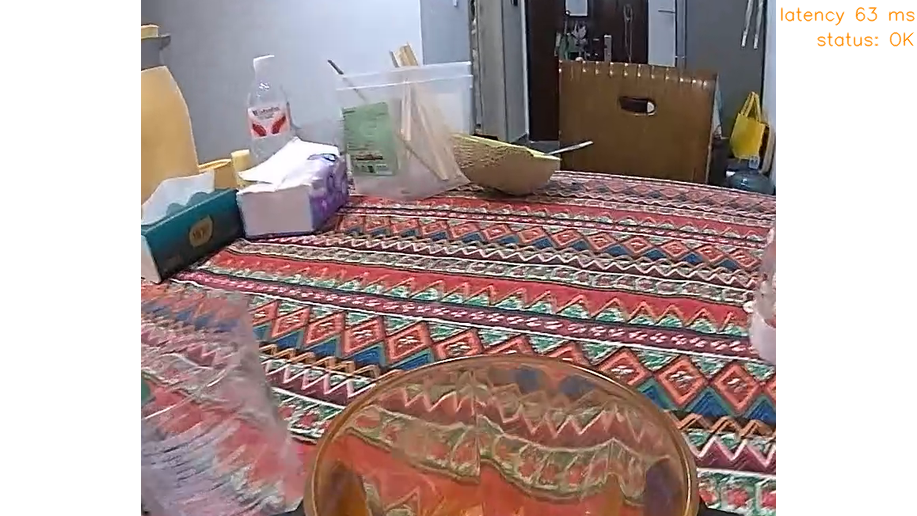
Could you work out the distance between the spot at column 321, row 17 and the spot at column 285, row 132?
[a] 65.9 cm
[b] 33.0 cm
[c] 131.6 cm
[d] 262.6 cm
d
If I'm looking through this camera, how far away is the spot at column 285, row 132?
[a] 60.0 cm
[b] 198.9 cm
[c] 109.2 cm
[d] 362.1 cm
a
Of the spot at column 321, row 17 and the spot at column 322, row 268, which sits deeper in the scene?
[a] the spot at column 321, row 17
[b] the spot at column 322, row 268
a
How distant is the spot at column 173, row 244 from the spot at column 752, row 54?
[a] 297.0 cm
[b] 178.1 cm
a
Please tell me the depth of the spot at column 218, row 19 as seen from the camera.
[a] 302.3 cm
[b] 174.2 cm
a
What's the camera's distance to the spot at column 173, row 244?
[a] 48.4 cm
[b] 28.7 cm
a
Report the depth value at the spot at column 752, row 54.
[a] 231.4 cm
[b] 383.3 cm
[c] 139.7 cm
a
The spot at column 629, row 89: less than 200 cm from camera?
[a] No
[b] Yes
b
